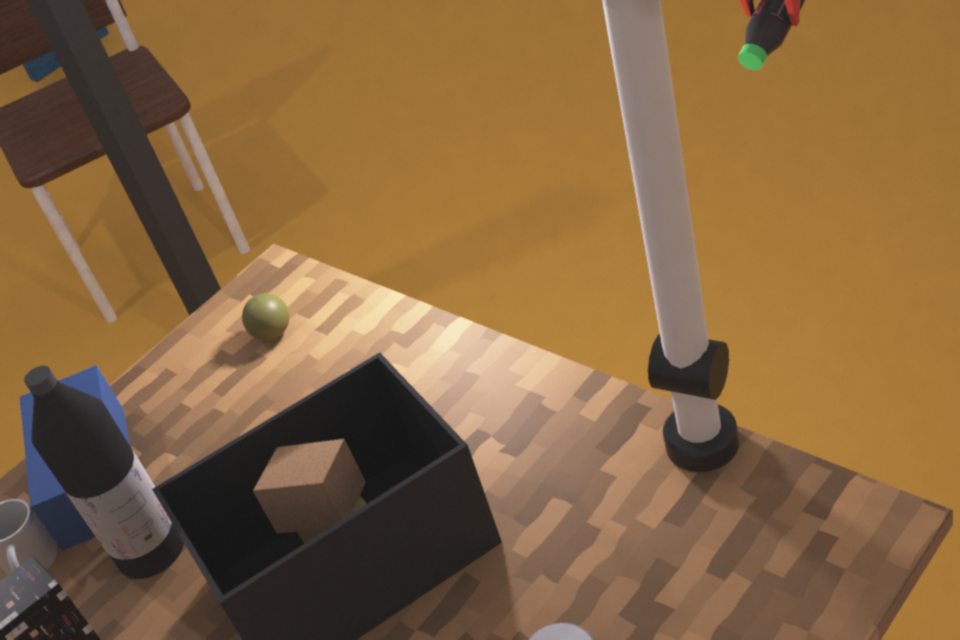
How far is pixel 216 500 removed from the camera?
4.810ft

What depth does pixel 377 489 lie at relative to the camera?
1.567 meters

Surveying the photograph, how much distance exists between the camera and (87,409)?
1412mm

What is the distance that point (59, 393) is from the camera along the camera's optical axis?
139.2 cm

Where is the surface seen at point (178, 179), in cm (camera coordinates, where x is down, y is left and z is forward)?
(-40.5, 86.8, 367.8)

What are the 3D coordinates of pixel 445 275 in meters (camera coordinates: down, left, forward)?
(-0.107, 0.083, 3.077)

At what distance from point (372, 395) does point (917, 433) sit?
51.54 inches

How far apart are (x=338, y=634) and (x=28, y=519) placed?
0.444 meters

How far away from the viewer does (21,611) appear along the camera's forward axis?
3.917 ft

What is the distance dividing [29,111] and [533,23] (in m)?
1.503

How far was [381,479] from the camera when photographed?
1578 millimetres

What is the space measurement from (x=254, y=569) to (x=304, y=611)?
0.191 metres

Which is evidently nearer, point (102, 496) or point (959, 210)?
point (102, 496)

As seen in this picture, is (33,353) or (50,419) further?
(33,353)

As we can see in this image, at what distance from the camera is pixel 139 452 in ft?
5.643

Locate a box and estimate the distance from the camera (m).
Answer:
(309, 486), 1.371 m

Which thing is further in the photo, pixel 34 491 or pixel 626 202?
pixel 626 202

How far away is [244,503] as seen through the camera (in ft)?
4.892

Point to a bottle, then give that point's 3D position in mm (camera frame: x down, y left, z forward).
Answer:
[765, 32], at (-329, -326, 1460)
